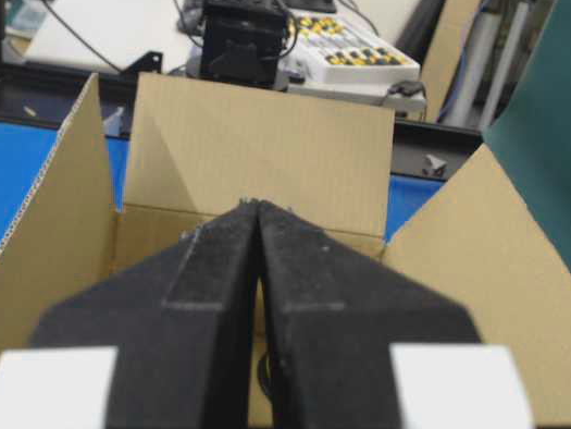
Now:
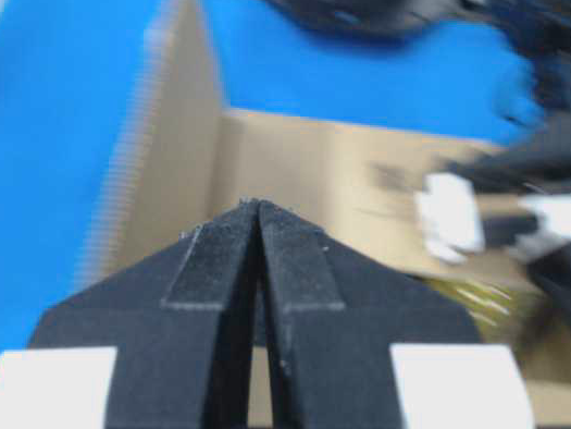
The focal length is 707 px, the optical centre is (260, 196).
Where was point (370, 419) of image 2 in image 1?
on the gripper
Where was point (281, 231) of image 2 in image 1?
on the gripper
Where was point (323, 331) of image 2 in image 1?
on the gripper
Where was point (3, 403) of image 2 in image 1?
on the gripper
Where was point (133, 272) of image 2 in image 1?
on the gripper
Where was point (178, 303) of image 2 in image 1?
on the gripper
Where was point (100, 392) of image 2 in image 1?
on the gripper
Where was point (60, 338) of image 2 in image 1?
on the gripper
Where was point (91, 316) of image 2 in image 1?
on the gripper
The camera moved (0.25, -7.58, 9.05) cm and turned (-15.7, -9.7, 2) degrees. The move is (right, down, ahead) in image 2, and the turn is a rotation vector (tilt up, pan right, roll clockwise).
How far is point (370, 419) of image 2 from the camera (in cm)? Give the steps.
Same point in image 1: it moves with the camera, so can't triangulate
Depth ≈ 7.8 cm
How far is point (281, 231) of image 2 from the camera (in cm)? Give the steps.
Same point in image 1: it moves with the camera, so can't triangulate
Depth ≈ 13.5 cm
